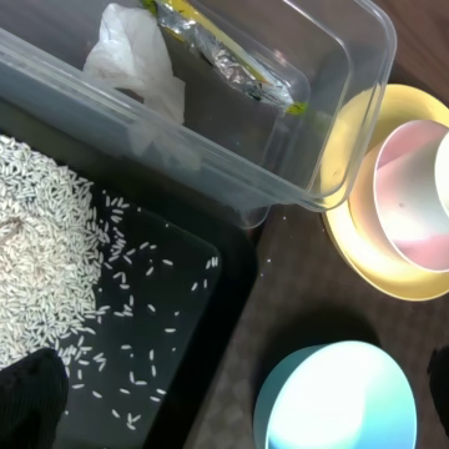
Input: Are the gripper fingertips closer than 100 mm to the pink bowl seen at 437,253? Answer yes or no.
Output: No
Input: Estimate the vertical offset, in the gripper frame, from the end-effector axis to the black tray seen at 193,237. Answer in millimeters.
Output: Down: 60 mm
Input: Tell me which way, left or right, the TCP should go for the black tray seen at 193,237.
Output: Left
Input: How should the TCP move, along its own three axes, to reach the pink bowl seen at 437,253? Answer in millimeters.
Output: Right: 149 mm, down: 84 mm, forward: 200 mm
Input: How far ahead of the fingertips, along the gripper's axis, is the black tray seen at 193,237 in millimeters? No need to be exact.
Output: 181 mm
